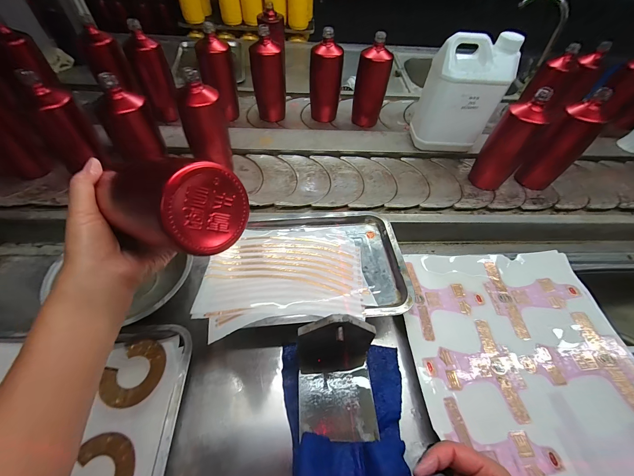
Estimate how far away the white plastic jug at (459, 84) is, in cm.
60.1
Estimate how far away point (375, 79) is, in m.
0.669
